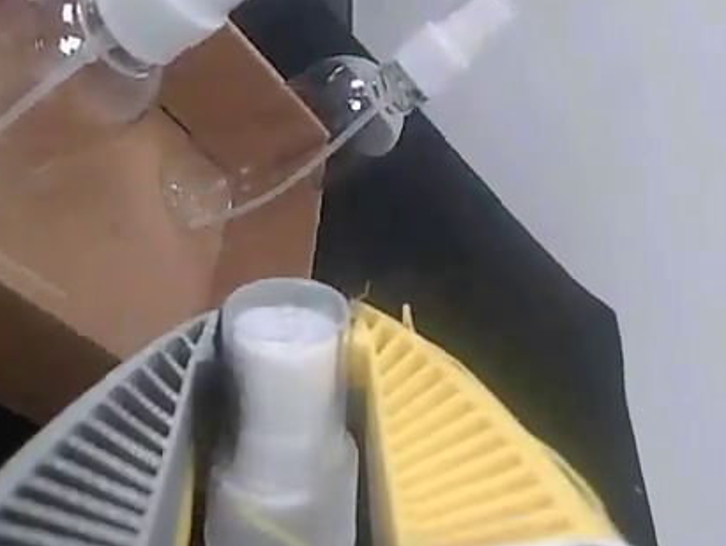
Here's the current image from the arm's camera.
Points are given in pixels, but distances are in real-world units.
1. Quick check: how far is point <433, 502> from point <304, 205>?
about 9.3 in
2. If I'm looking through this camera, how far away is point <234, 59>?
about 11.8 in
3. From this vantage point, how far off is point <232, 248>?
about 13.0 in
4. which one closer to camera, point <442, 177> or point <433, 502>?
point <433, 502>
5. Need depth of point <246, 380> from the camera.
about 4.6 in
6. Relative to the camera, is point <403, 310> farther off than point <304, 205>?
yep
7. Point <234, 59> is how far from point <232, 248>?
about 3.1 in
